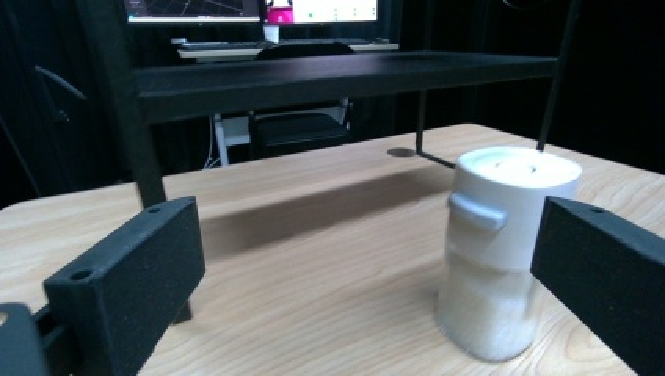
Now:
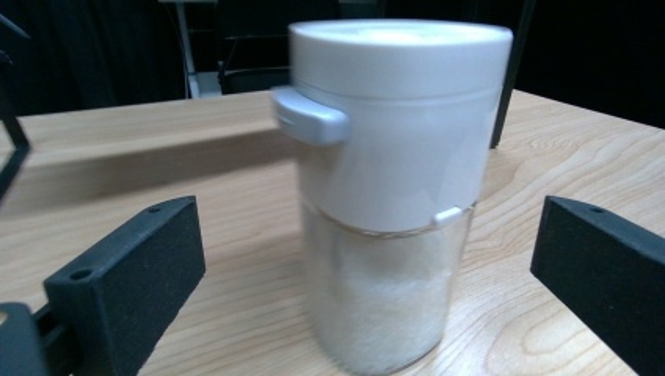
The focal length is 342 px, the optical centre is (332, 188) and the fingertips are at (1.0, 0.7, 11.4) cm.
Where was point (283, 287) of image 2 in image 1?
[415, 309]
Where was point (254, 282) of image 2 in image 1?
[393, 306]
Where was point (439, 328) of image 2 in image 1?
[534, 332]
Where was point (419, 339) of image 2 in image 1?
[524, 338]
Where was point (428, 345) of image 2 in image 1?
[527, 343]
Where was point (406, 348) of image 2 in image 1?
[517, 343]
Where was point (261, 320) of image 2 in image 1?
[411, 331]
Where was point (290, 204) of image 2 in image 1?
[392, 249]
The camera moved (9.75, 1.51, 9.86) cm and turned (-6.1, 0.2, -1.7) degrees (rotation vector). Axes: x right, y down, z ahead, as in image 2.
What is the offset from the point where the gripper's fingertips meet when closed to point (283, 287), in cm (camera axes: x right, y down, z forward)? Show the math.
Match in image 1: (415, 309)
Lens distortion: small
Corrected for the turn = (415, 309) rotated by (6.1, -0.2, 1.7) degrees = (408, 272)
Parallax in x = 408 - 283 = 125 px
Pixels from centre = 408 - 332 = 76 px
Depth = (focal length * move right - pixels from centre * move ahead) / parallax = (342 * 9.75 - 76 * 9.86) / 125 = (3334.5 - 749.36) / 125 = 2585.14 / 125 = 20.7 cm
Right of the camera = (x - centre x) * depth / focal length = (283 - 332) * 20.7 / 342 = -3.0 cm
Down from the camera = (y - centre y) * depth / focal length = (287 - 188) * 20.7 / 342 = 6.0 cm
Offset = (right, down, depth) - fingertips = (-3.0, 6.0, 20.7) - (1.0, 0.7, 11.4) = (-4.0, 5.3, 9.3) cm
Would the fingertips close on that exact spot? no
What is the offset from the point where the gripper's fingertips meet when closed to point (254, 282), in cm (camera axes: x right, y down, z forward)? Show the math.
Match in image 1: (393, 306)
Lens distortion: small
Corrected for the turn = (393, 306) rotated by (6.1, -0.2, 1.7) degrees = (387, 268)
Parallax in x = 387 - 254 = 133 px
Pixels from centre = 387 - 332 = 55 px
Depth = (focal length * move right - pixels from centre * move ahead) / parallax = (342 * 9.75 - 55 * 9.86) / 133 = (3334.5 - 542.3) / 133 = 2792.2 / 133 = 21.0 cm
Right of the camera = (x - centre x) * depth / focal length = (254 - 332) * 21.0 / 342 = -4.8 cm
Down from the camera = (y - centre y) * depth / focal length = (282 - 188) * 21.0 / 342 = 5.8 cm
Offset = (right, down, depth) - fingertips = (-4.8, 5.8, 21.0) - (1.0, 0.7, 11.4) = (-5.8, 5.1, 9.6) cm
Would the fingertips close on that exact spot? no
